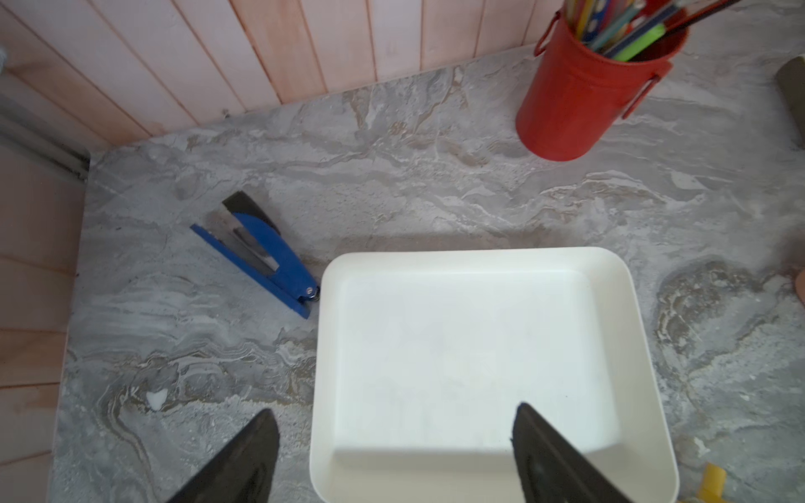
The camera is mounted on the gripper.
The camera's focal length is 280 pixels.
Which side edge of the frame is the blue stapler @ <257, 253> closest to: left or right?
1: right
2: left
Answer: 2
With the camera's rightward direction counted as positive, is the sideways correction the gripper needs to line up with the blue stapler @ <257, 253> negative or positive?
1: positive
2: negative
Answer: 2
